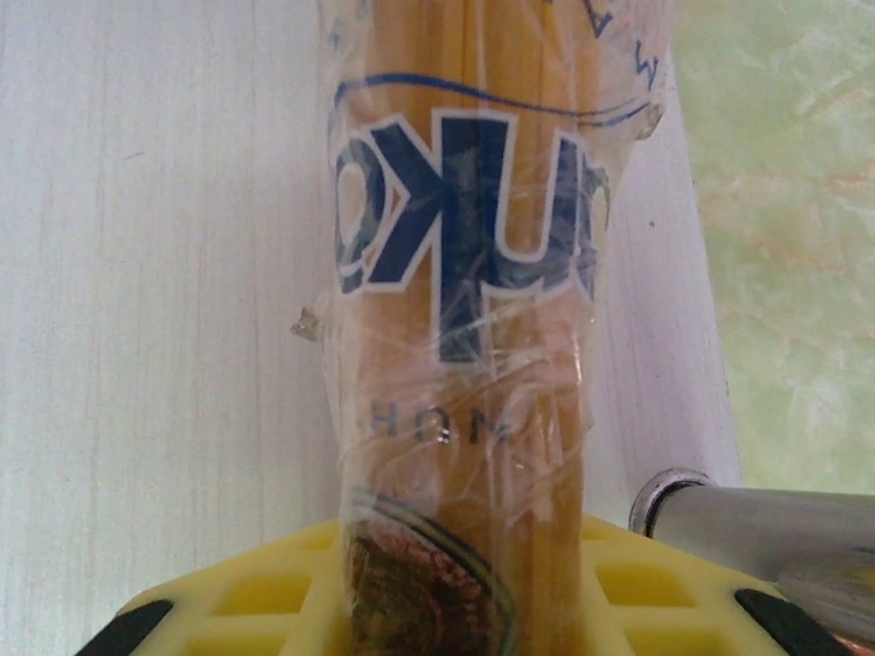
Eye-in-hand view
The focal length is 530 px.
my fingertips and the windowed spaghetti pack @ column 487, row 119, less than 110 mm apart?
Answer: yes
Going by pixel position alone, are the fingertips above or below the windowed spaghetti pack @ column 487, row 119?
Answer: below
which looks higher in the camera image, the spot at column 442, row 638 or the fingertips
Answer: the fingertips
